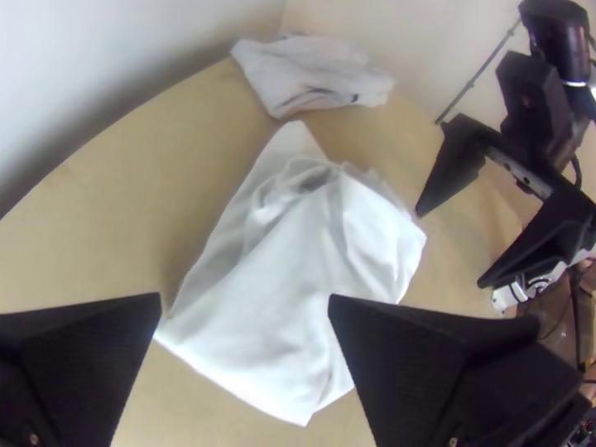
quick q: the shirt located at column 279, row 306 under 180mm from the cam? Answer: No.
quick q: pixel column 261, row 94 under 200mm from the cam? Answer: No.
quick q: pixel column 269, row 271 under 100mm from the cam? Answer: No.
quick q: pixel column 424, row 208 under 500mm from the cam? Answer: Yes.
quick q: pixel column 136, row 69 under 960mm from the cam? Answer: Yes.
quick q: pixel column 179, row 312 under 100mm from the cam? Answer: No.
